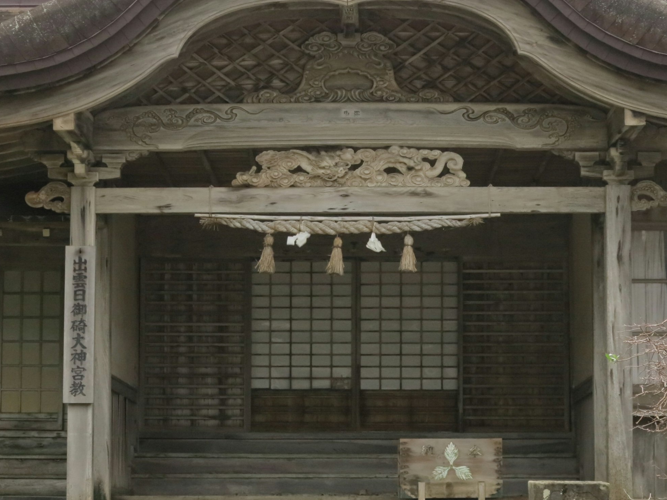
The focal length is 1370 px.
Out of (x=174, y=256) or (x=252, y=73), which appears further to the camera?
(x=174, y=256)

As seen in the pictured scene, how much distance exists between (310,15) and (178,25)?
116 centimetres

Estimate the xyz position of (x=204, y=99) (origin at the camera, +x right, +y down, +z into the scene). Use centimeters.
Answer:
(-113, -132, 1205)

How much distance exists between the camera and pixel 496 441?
40.3 feet

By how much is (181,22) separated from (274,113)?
3.66ft

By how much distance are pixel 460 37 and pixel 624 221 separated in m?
2.10

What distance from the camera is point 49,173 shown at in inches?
469

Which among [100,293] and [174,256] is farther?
[174,256]

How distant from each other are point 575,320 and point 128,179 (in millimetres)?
4876

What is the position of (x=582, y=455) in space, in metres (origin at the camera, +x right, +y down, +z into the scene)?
(2.52, 2.07, 13.81)

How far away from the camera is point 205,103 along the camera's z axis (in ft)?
38.6

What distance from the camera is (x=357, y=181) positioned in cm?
1174

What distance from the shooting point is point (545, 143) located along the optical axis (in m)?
11.6

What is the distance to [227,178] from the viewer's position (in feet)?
47.6

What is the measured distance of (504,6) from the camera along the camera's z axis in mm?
11218

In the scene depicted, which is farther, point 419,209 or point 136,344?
point 136,344

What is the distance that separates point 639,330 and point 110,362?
15.6ft

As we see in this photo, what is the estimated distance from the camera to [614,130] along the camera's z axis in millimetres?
11507

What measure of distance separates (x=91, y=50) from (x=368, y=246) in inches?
107

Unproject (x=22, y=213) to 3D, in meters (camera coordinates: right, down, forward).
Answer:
(-2.98, -0.35, 13.12)

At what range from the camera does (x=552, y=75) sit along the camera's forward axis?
1119cm
